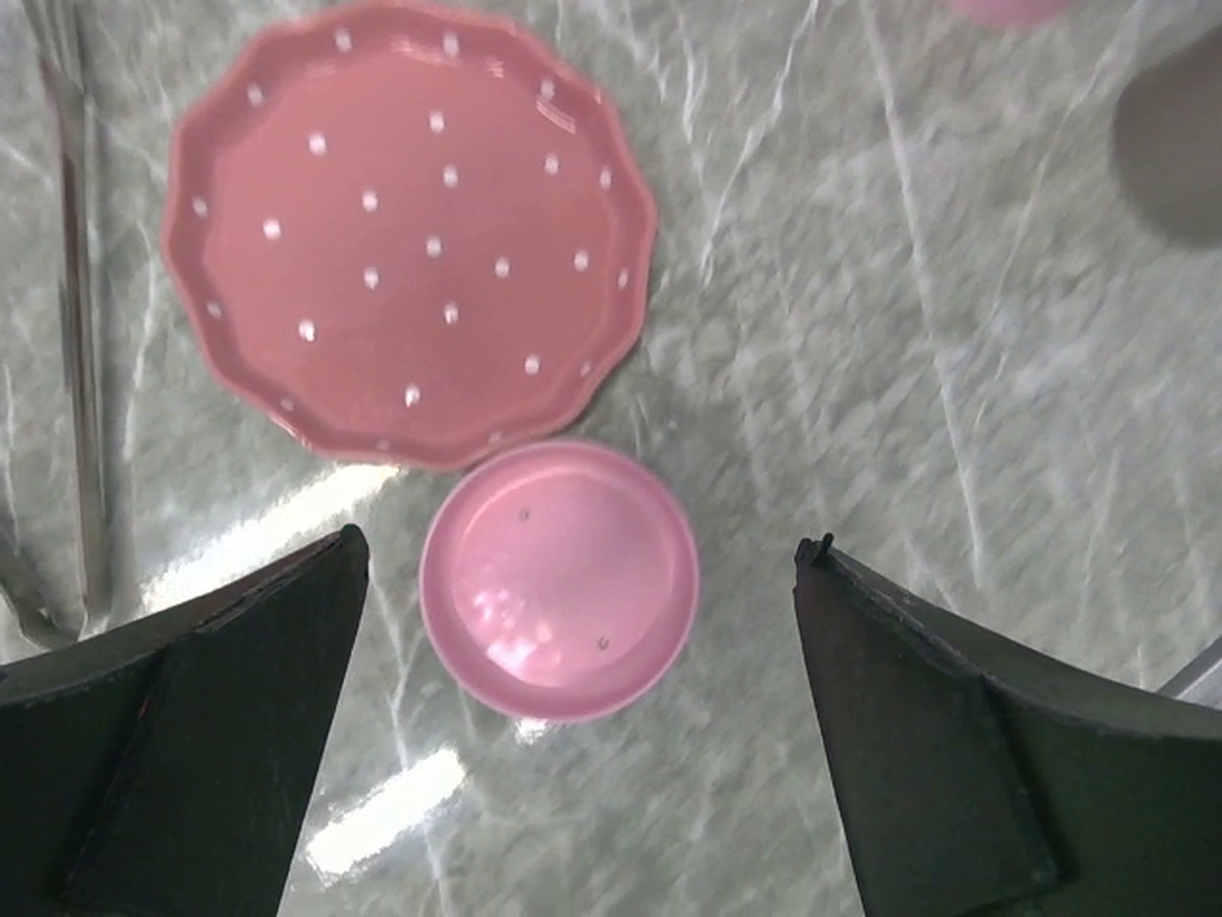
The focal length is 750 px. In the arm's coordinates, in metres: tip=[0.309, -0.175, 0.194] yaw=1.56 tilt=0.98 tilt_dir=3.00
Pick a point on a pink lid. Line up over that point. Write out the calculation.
Pink lid: at (558, 564)
Spot straight below the gripper: (521, 537)
Error right in the picture ≈ 0.016 m
Error up in the picture ≈ -0.012 m
Picture right, in the arm's axes = (cos(yaw), sin(yaw)) = (cos(1.56), sin(1.56)) = (0.011, 1.000)
Picture up, in the arm's axes = (-sin(yaw), cos(yaw)) = (-1.000, 0.011)
Move = error right × picture right + error up × picture up = 0.016 × (0.011, 1.000) + (-0.012) × (-1.000, 0.011) = (0.012, 0.016) m
New position = tip + move = (0.309, -0.175) + (0.012, 0.016) = (0.321, -0.159) m
Length of the move = √(0.012² + 0.016²) = 0.02000 m
Lined up to begin with (within 0.02 m)? 0.02000 ≥ 0.02, so no
